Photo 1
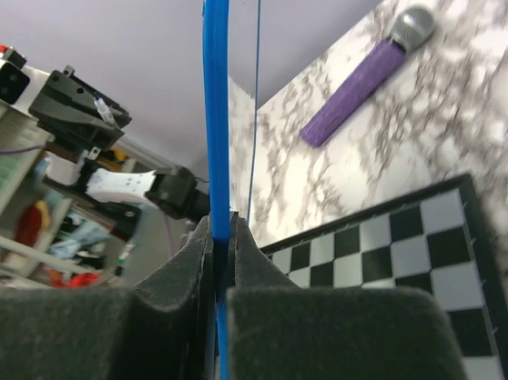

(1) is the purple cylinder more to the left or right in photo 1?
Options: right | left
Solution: right
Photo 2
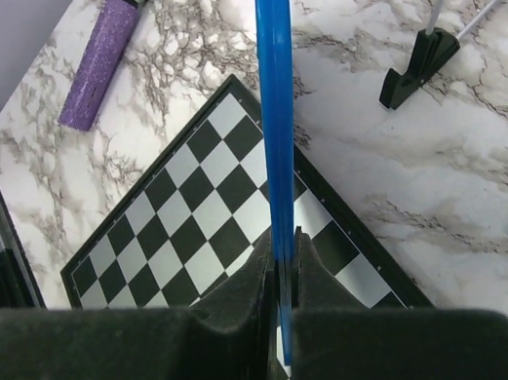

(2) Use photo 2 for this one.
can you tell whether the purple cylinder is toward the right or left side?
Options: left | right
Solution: left
